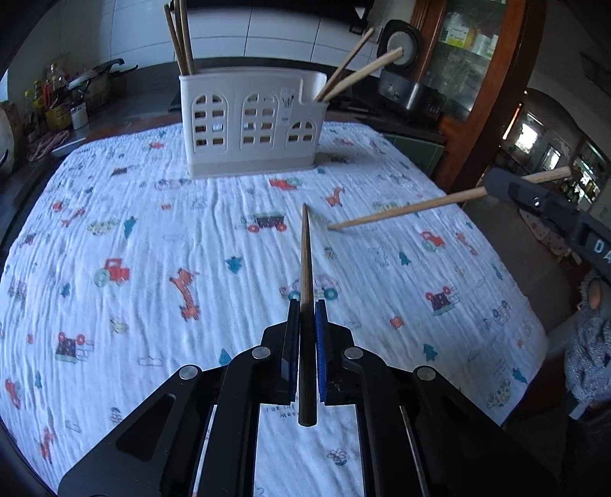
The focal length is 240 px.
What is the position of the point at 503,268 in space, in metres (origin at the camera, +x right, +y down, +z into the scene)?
(0.321, 0.036, 0.288)

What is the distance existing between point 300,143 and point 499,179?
26.0 cm

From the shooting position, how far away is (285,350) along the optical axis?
84 mm

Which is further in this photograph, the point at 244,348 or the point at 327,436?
the point at 244,348

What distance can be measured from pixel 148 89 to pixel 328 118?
0.857 m

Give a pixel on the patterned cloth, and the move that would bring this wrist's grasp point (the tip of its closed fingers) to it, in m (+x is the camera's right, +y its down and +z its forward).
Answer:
[153,237], offset (-0.162, -0.045, 0.078)

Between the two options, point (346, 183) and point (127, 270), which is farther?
point (346, 183)

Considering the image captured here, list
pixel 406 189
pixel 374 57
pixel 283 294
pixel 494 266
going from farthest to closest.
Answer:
pixel 374 57 → pixel 406 189 → pixel 494 266 → pixel 283 294

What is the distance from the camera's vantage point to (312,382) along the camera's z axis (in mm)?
85

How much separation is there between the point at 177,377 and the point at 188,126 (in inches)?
10.82

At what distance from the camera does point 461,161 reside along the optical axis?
859 millimetres

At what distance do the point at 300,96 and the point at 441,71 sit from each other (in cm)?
116.6

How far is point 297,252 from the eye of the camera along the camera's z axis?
0.759 feet

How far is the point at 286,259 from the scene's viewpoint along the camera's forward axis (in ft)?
0.733

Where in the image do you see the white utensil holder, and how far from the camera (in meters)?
(252,122), 0.255 meters

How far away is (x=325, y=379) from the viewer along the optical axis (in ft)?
0.231

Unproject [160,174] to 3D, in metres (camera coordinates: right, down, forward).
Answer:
(-0.215, -0.106, 0.283)

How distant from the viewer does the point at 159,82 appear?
0.694 metres

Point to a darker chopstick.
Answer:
[306, 268]

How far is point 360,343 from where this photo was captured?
0.181 metres
